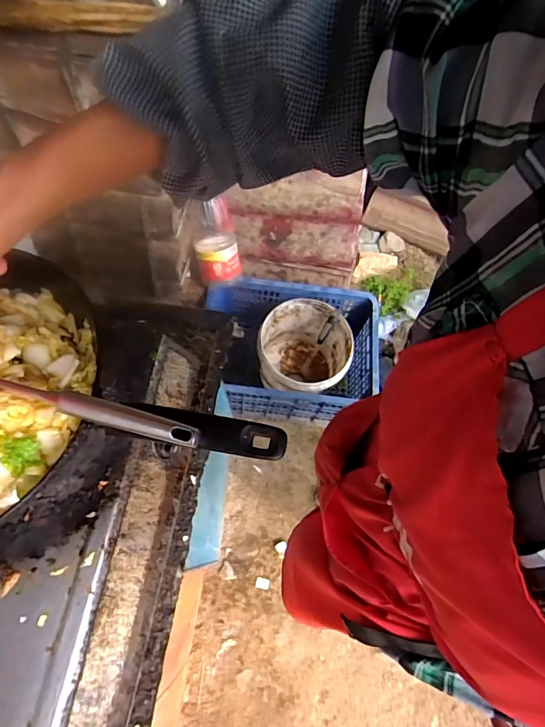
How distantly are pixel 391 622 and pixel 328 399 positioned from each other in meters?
0.738

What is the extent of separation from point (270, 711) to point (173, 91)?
4.504 feet

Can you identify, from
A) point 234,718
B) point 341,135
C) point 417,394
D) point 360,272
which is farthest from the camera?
point 360,272

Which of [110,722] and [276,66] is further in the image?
[110,722]

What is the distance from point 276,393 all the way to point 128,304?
0.514 meters

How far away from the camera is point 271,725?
111.6 centimetres

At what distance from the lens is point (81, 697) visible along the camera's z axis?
1.533ft

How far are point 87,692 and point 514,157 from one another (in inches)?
24.26

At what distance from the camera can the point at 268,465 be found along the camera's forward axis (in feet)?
4.442

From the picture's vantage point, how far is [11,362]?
0.464 m

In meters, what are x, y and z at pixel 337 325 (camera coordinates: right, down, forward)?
(0.188, -0.109, 1.263)

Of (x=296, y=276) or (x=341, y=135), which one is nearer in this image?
(x=341, y=135)

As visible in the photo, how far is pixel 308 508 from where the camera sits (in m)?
1.328

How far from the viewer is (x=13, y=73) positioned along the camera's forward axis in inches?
32.64

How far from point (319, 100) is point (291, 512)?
4.027ft

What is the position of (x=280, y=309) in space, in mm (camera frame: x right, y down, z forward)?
(22, -155, 1255)

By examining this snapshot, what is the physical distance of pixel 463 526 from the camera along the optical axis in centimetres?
25.9

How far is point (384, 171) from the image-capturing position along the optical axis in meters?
0.278

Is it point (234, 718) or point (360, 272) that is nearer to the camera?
point (234, 718)

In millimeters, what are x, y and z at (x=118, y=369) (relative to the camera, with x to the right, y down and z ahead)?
(-214, 9, 603)

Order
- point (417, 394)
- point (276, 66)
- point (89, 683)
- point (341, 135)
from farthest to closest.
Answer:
point (89, 683), point (417, 394), point (341, 135), point (276, 66)

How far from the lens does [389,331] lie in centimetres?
159.4

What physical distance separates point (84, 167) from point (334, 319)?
3.345ft
